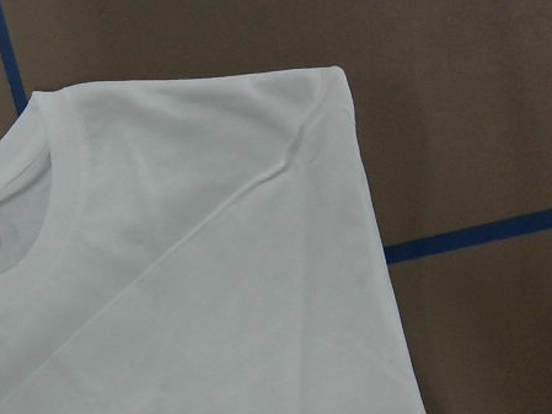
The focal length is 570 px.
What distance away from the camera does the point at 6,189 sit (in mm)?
371

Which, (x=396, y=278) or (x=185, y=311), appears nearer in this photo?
(x=396, y=278)

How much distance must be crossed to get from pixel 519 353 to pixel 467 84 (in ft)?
0.470

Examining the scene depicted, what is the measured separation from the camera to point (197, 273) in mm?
343

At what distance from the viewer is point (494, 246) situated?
303 mm

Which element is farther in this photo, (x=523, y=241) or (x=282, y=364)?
(x=282, y=364)

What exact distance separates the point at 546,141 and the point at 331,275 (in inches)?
5.14

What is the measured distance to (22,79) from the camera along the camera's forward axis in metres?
0.364

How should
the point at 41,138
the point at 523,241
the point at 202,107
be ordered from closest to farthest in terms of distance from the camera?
the point at 523,241 < the point at 202,107 < the point at 41,138

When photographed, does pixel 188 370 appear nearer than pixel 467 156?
No

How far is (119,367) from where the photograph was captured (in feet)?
1.188

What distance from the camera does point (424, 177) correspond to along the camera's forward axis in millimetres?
309

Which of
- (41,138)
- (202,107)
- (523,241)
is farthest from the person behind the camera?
(41,138)

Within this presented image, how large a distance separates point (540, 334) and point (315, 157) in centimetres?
14.8

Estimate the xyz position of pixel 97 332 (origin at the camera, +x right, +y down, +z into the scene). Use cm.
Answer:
(-11.5, 8.1, 36.4)

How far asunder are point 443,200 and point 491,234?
0.029m

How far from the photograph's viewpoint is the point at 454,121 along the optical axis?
30.2 cm

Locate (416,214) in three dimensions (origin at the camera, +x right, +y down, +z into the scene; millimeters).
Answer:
(76, 4, 312)

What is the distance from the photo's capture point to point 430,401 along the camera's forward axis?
320 millimetres

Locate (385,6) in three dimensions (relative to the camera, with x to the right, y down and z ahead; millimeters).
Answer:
(59, -108, 304)

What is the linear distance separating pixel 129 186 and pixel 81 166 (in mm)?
36

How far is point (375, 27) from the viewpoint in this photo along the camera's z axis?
307 millimetres

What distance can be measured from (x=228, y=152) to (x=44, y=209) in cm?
13.3
